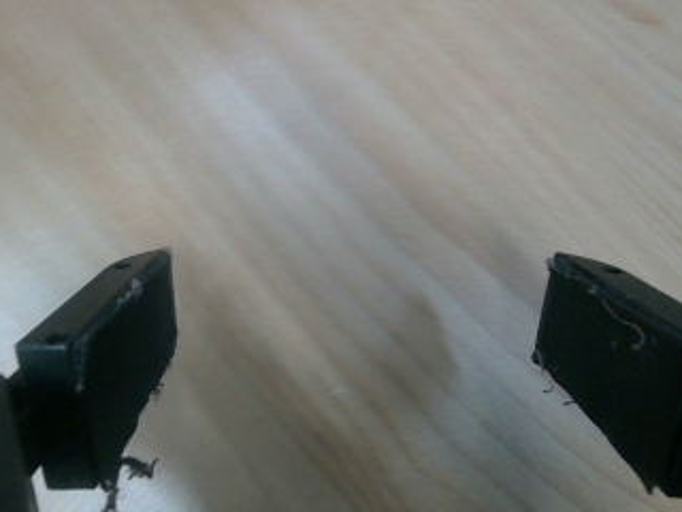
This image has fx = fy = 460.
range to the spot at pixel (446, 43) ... 15 centimetres
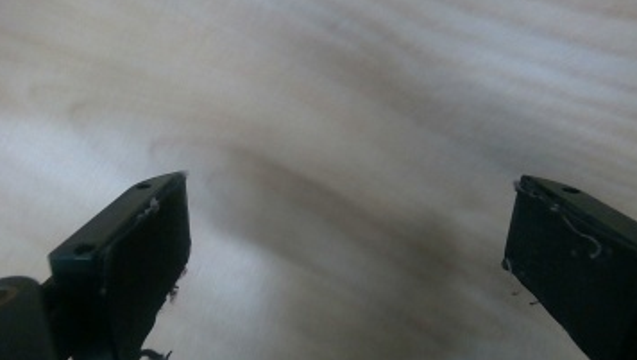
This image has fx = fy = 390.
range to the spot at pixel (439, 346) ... 12 centimetres
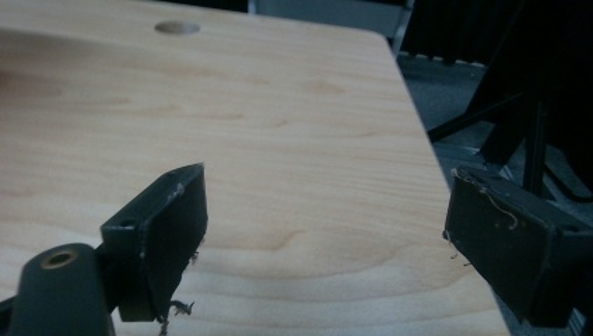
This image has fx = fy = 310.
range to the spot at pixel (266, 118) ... 23 centimetres
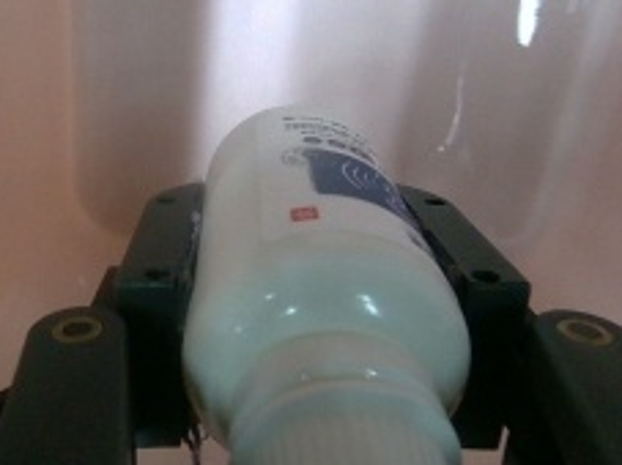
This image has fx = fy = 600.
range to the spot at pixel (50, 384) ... 6 centimetres
